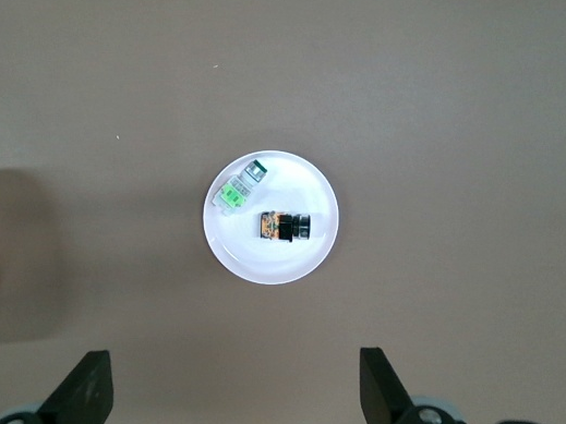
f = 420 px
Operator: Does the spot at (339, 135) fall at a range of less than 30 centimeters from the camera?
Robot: no
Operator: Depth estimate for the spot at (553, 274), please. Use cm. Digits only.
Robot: 61.1
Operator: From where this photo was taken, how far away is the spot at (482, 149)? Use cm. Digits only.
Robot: 58.6
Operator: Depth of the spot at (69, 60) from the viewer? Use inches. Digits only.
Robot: 22.2
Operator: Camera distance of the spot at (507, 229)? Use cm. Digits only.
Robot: 60.2
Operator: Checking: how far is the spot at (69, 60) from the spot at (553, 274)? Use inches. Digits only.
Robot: 29.2
